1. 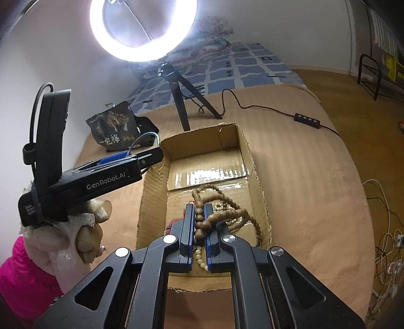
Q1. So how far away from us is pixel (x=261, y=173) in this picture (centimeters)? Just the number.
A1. 26.2

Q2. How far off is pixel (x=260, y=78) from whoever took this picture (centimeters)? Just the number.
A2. 50.0

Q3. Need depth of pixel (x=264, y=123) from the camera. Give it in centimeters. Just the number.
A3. 33.5

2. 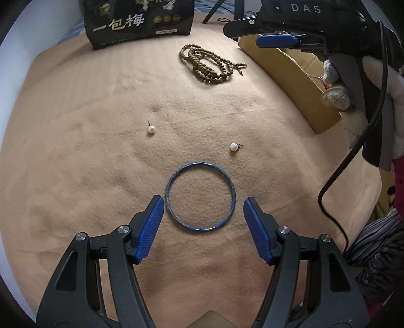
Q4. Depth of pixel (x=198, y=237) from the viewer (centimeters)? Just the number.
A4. 13.3

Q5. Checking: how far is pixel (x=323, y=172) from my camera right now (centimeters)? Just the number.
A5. 18.5

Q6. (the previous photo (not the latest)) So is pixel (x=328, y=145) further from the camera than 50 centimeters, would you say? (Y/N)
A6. N

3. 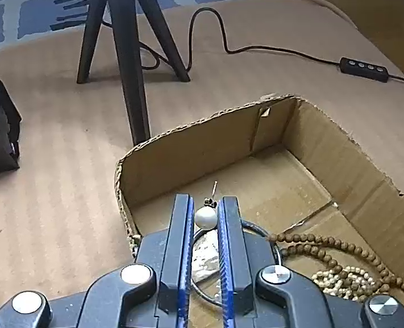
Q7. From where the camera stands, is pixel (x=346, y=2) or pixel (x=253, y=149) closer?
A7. pixel (x=253, y=149)

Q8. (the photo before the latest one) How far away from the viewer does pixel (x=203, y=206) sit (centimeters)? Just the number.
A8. 14.4

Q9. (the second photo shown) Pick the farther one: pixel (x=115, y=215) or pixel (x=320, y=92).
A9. pixel (x=320, y=92)

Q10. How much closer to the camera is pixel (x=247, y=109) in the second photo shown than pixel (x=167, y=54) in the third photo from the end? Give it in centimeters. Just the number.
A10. 4.7

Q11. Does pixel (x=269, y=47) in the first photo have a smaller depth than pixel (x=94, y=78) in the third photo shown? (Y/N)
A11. N

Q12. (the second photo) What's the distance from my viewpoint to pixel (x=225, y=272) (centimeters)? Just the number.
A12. 12.3

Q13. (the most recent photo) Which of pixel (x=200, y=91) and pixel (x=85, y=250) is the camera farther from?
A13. pixel (x=200, y=91)

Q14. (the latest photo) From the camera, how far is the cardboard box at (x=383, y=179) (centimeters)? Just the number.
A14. 23.3

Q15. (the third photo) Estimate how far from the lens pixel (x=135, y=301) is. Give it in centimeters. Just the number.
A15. 7.6

